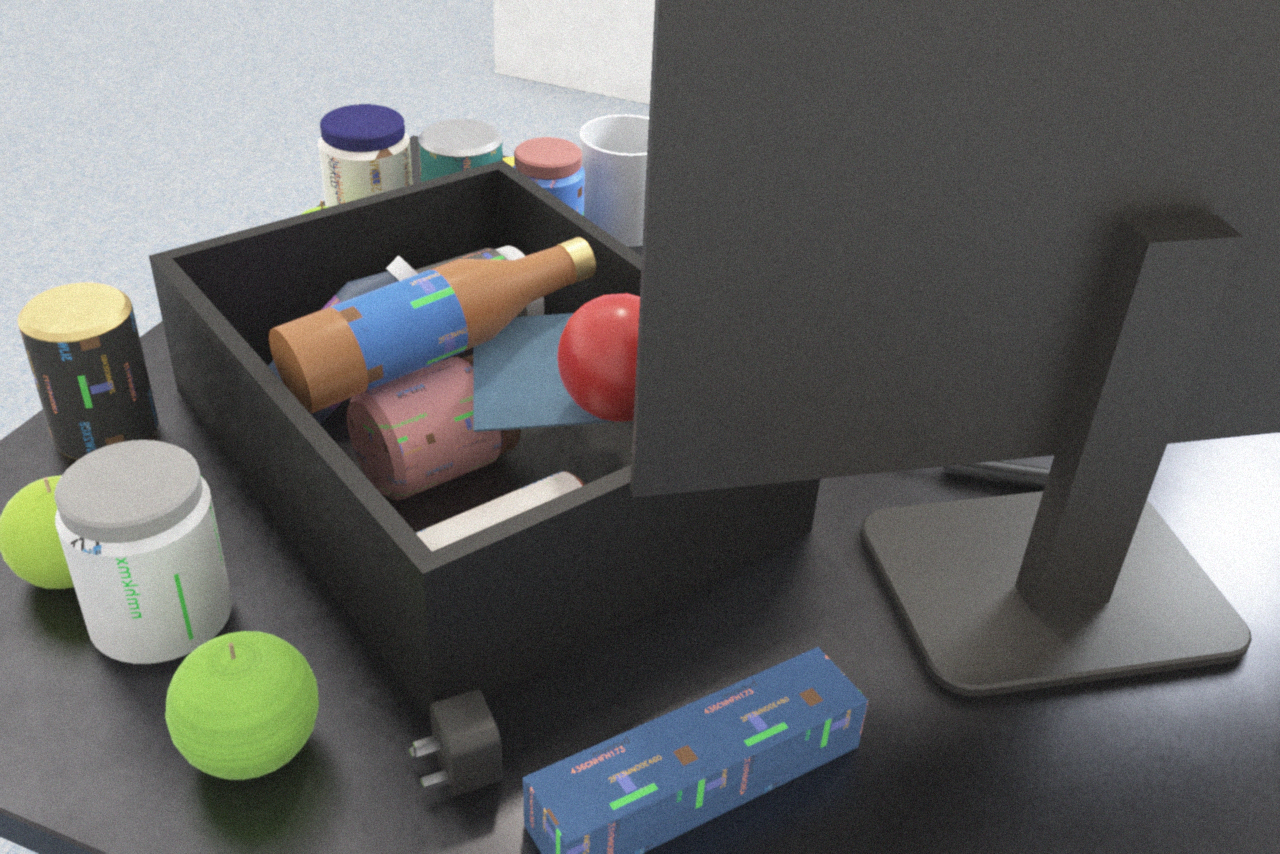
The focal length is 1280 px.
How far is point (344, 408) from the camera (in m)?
0.983
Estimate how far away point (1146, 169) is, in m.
0.670
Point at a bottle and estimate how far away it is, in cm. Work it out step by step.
Pixel: (415, 322)
Edges: (279, 375), (593, 258)
Span in the image = sqrt((593 - 279)**2 + (375 - 258)**2) = 335 px
Real span ~ 23.5 cm
Distance from the camera = focal length * real span / span in the image = 1280 * 23.5 / 335 = 89.8 cm
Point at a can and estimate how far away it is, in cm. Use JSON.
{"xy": [88, 367], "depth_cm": 87.4}
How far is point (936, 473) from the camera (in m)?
0.956
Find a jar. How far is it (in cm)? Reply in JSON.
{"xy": [143, 550], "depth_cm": 71.8}
